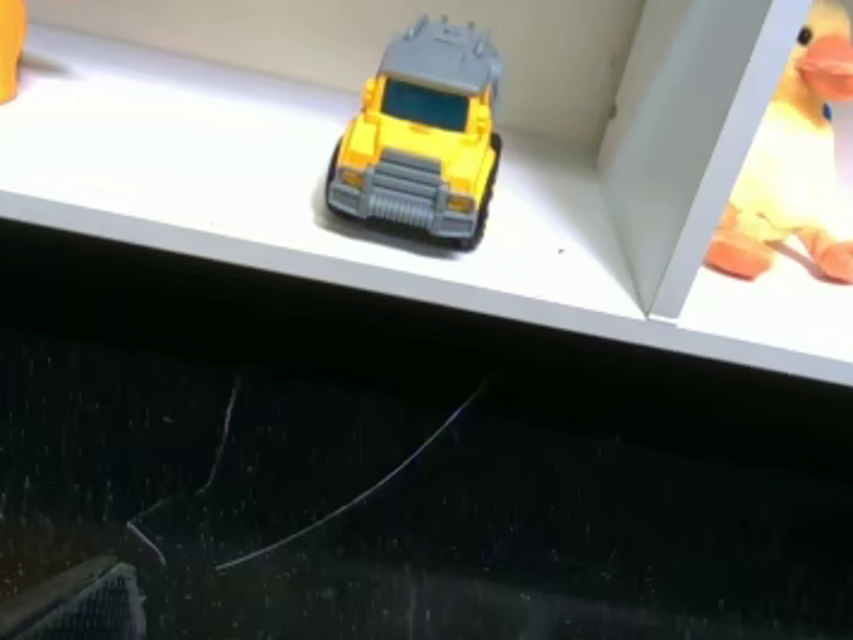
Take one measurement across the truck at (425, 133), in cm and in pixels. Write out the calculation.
Actual size ≈ 7.7 cm
Opposite edges: (398, 227), (457, 25)
Size in the image = √((457 − 398)² + (227 − 25)²) = 210 px
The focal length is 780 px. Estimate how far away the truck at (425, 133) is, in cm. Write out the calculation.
Depth = focal length × actual size ÷ size in the image = 780 × 7.7 ÷ 210 = 28.6 cm
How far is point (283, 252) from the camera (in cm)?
28.7
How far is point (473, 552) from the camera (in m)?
0.308
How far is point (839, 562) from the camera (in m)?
0.354
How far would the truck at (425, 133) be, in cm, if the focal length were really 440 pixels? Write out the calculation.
Depth = focal length × actual size ÷ size in the image = 440 × 7.7 ÷ 210 = 16.1 cm
